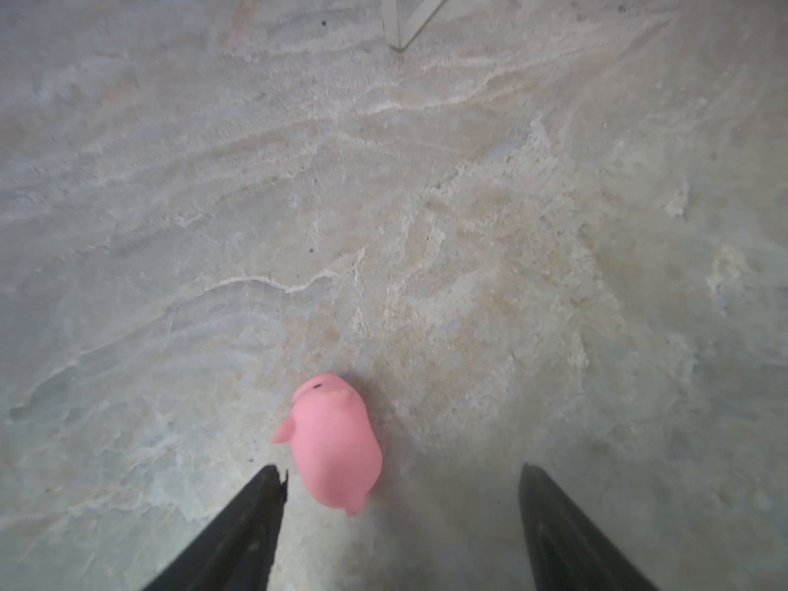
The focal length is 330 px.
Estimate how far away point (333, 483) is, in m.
0.114
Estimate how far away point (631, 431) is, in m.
0.131
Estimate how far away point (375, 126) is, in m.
0.201
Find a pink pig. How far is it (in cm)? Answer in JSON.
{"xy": [325, 429], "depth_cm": 11.8}
